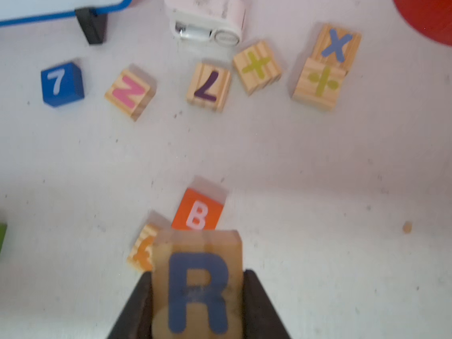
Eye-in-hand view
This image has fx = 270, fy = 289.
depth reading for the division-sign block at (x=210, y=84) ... 22 centimetres
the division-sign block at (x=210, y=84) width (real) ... 3 centimetres
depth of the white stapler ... 21 centimetres
